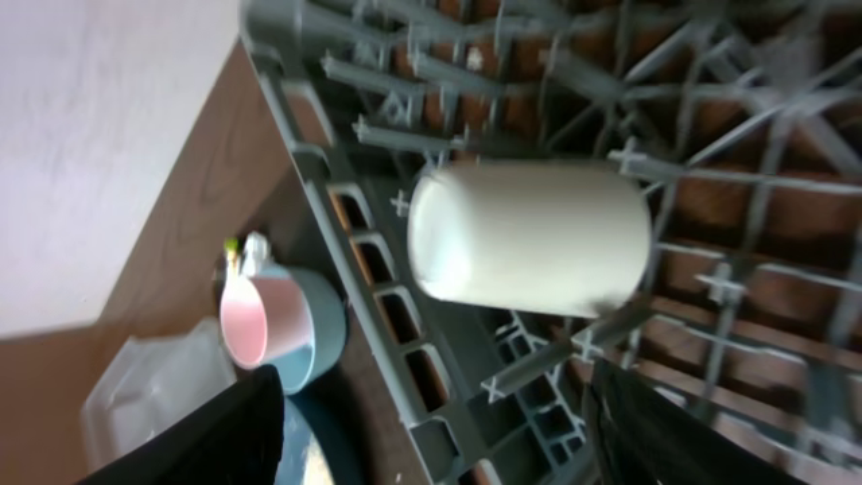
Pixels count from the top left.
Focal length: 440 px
which direction should the robot hand go, and how much, to face the white cup @ (528, 233) straight on
Answer:
Move the gripper 3.8 cm to the right and 0.5 cm up.
is the pink cup @ (264, 307) left of the jaws
Answer:
Yes.
What's the lateral misalignment of the light-blue dish @ (301, 365) relative to the jaws?
Answer:
12.1 cm to the left, approximately.
